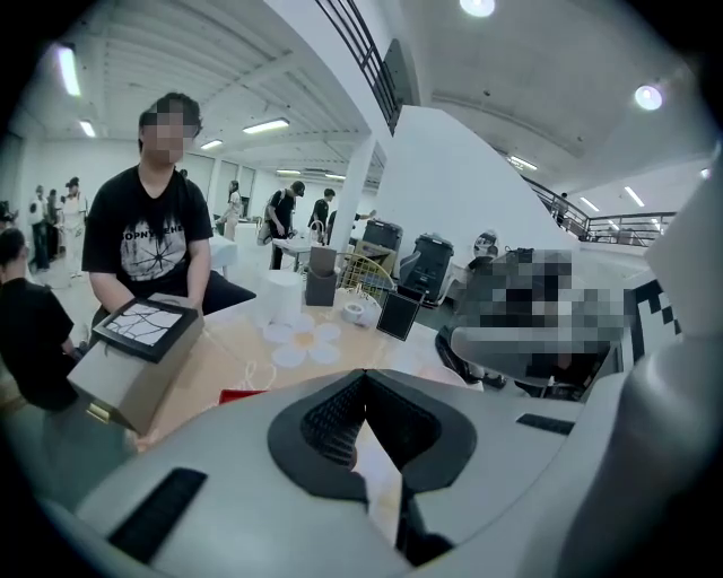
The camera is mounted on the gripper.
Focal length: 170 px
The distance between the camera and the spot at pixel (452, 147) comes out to 2.29 metres.
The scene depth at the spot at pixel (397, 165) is 2.68 metres.
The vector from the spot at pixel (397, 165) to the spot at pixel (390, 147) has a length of 0.41 metres.
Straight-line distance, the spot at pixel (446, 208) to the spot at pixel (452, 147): 1.17 metres.
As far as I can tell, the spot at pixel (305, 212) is 4.71 metres from the camera.
